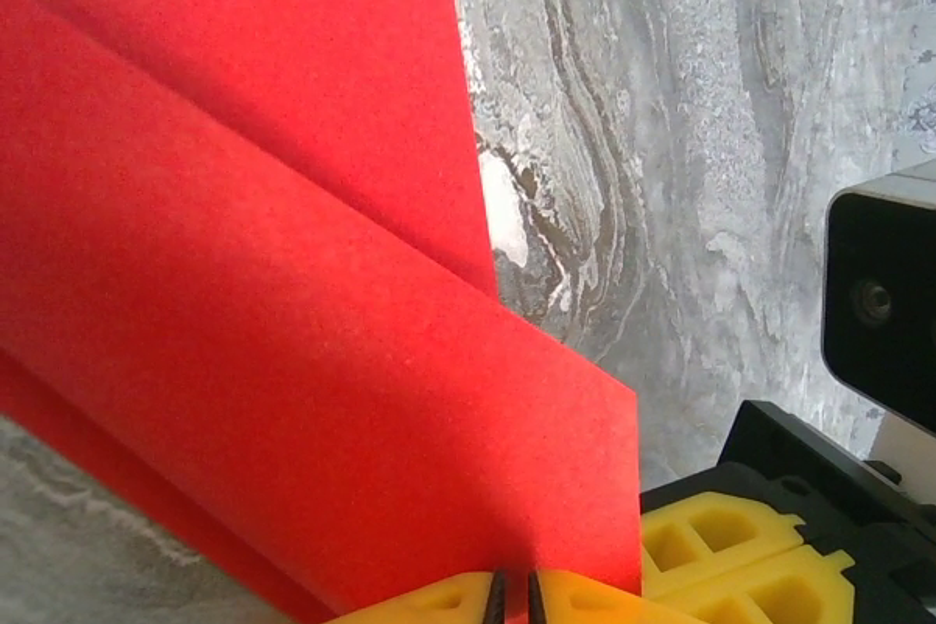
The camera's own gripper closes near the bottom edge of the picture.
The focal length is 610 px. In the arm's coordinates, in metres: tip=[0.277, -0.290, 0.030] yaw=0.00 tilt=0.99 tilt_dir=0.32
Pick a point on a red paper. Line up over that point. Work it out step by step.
Red paper: pixel (376, 424)
Going straight down, the gripper lands at: (431, 572)
Error right in the image ≈ -0.020 m
Error up in the image ≈ 0.032 m
Image right, in the arm's axes = (cos(yaw), sin(yaw)) = (cos(0.00), sin(0.00)) = (1.000, 0.000)
Image up, in the arm's axes = (-sin(yaw), cos(yaw)) = (0.000, 1.000)
Move = error right × image right + error up × image up = -0.020 × (1.000, 0.000) + 0.032 × (0.000, 1.000) = (-0.020, 0.032) m
Goal = tip + move = (0.277, -0.290) + (-0.020, 0.032) = (0.257, -0.258) m
Distance to move = √((-0.020)² + 0.032²) = 0.038 m
Already lined up (within 0.02 m)? 0.038 ≥ 0.02, so no
